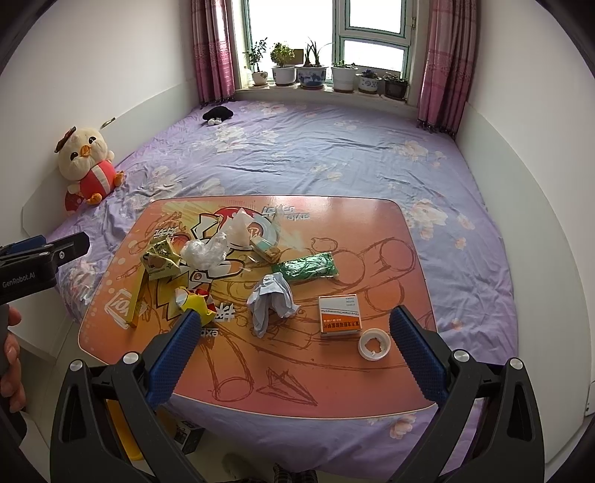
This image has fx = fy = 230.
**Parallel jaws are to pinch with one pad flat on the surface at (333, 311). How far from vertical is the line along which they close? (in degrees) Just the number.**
1

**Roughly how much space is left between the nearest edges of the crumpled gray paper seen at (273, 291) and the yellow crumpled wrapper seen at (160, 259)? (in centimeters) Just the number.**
13

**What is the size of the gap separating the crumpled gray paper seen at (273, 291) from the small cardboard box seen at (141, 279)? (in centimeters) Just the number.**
18

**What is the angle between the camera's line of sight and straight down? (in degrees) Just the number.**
43

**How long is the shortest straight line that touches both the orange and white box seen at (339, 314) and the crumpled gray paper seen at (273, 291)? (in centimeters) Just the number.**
3

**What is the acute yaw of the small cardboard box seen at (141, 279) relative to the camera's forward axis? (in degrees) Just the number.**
8

